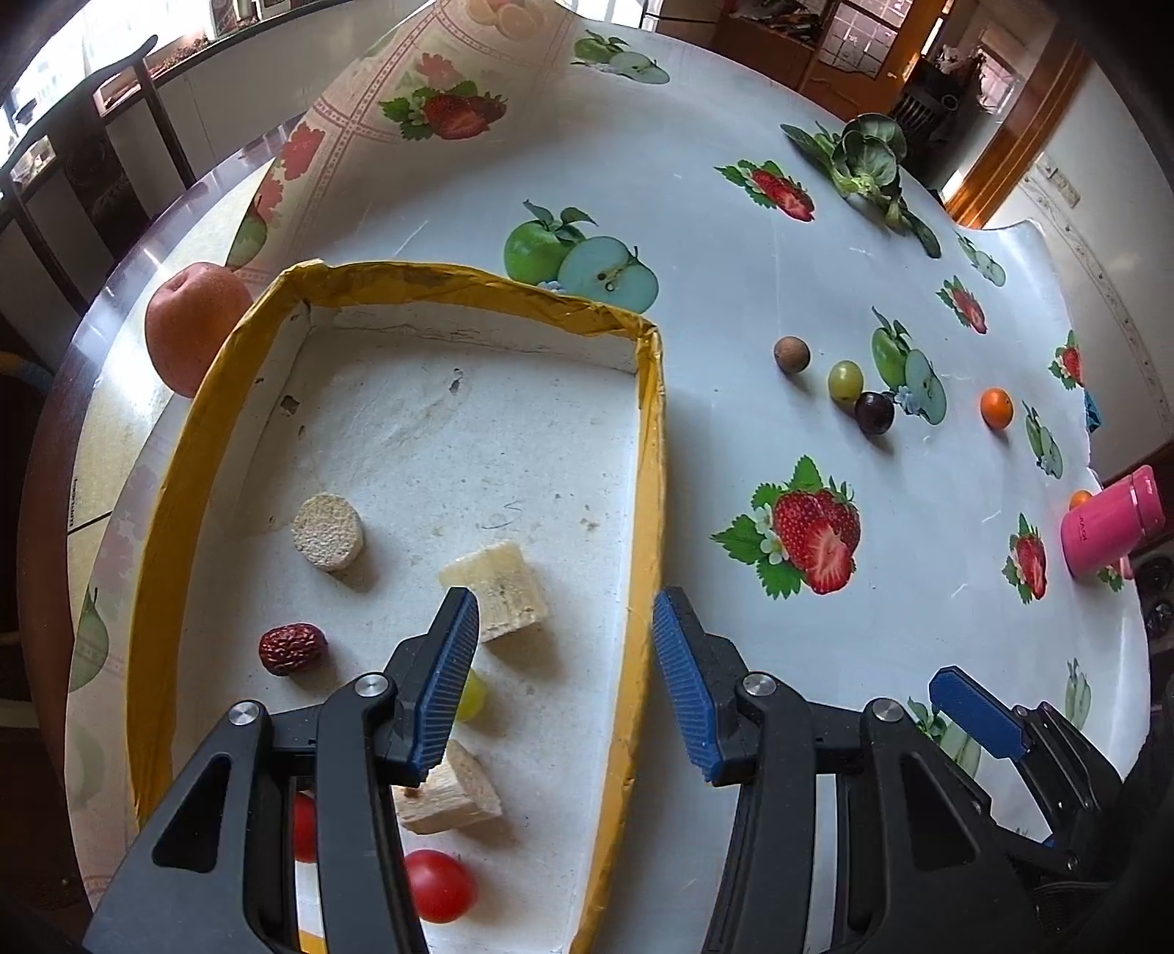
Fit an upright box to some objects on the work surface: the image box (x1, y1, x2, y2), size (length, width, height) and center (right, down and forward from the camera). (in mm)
1. brown round nut: [258, 622, 327, 677]; [30, 18, 17]; [-113, 68, 142] mm

